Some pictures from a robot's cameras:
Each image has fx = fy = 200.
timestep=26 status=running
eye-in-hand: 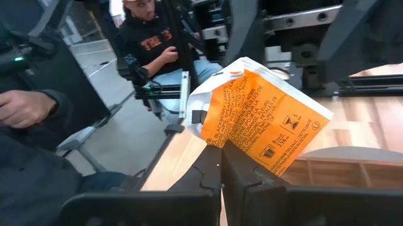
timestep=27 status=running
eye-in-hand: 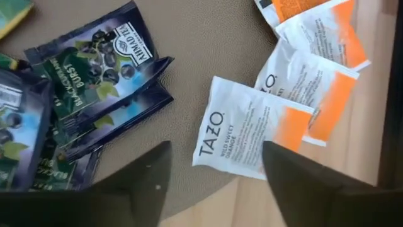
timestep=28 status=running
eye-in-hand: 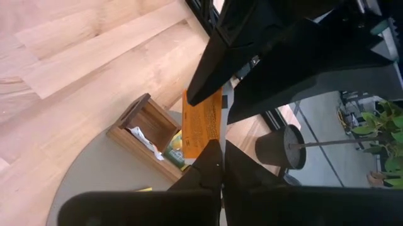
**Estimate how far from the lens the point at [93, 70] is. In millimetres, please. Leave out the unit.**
339

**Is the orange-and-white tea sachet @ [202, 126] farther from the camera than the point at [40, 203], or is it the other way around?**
point at [40, 203]

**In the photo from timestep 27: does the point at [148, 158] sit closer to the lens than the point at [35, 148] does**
yes

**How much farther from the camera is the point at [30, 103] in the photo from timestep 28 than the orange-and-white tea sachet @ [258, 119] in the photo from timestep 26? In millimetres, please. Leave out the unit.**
166

